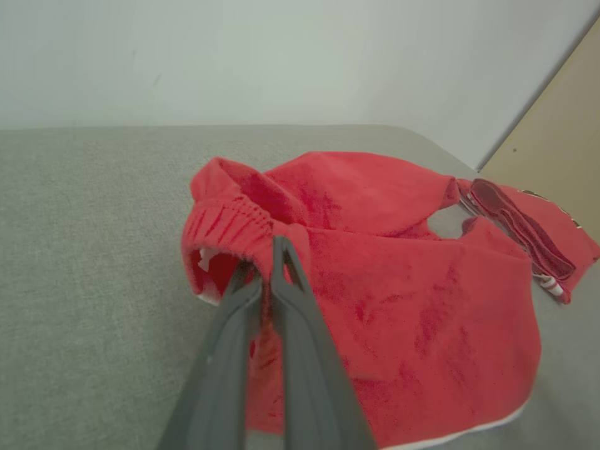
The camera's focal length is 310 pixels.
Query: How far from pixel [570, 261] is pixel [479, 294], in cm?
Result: 18.9 centimetres
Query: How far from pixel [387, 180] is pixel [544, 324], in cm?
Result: 21.1 centimetres
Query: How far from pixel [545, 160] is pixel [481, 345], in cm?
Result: 122.1 centimetres
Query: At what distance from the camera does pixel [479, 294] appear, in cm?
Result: 21.3 centimetres
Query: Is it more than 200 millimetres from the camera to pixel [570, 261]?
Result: yep
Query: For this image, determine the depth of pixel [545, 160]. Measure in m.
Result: 1.132 metres
